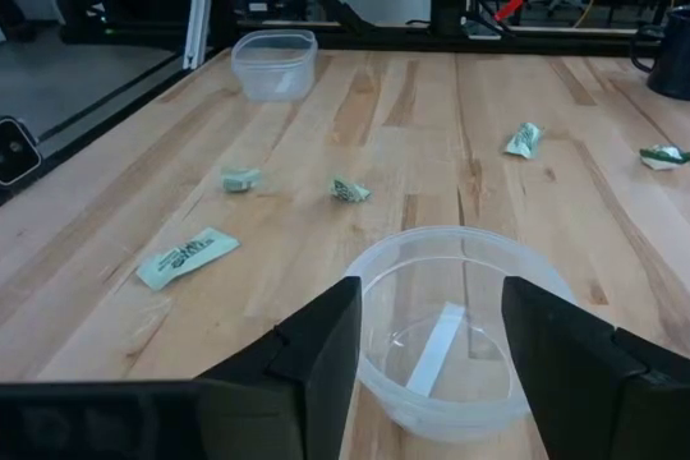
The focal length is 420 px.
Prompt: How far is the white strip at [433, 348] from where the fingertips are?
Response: 5.0 in

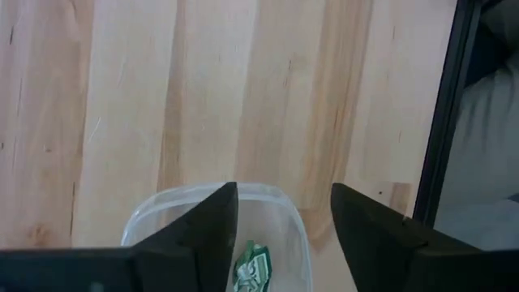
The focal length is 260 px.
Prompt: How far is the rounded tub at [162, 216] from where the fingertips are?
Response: 4.1 in

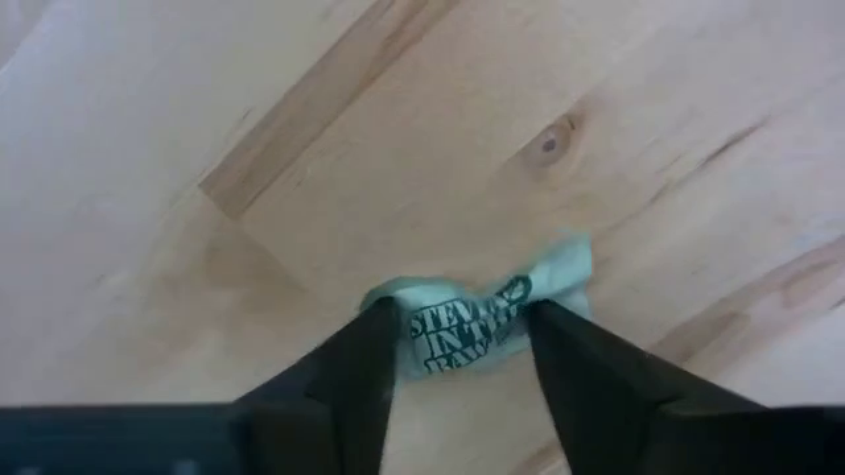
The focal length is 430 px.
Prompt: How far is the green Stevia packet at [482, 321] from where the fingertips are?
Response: 0.2 in

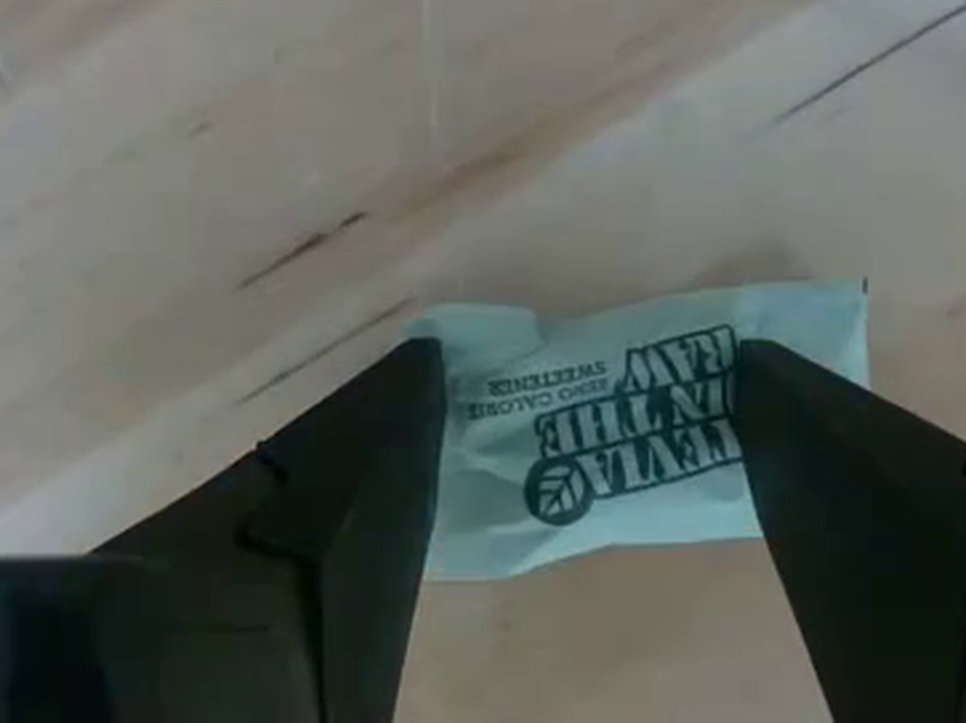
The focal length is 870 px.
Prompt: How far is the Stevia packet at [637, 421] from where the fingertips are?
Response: 0.4 in

